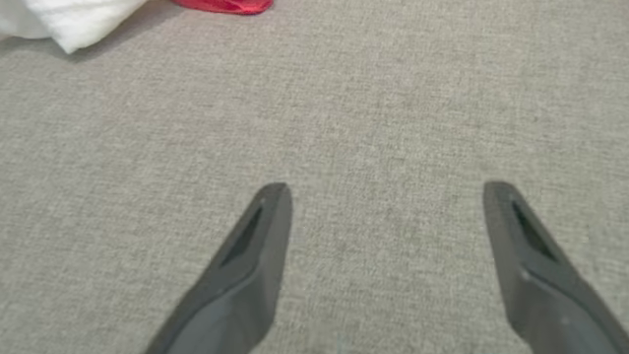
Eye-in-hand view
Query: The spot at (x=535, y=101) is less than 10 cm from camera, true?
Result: No.
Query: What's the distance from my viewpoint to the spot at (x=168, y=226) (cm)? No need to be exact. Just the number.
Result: 18
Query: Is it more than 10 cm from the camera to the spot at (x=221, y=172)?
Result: Yes.
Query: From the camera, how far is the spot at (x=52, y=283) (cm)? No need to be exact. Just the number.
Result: 18
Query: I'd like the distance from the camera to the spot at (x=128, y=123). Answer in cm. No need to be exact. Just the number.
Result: 21
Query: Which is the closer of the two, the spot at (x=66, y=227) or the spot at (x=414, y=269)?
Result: spot at (x=414, y=269)
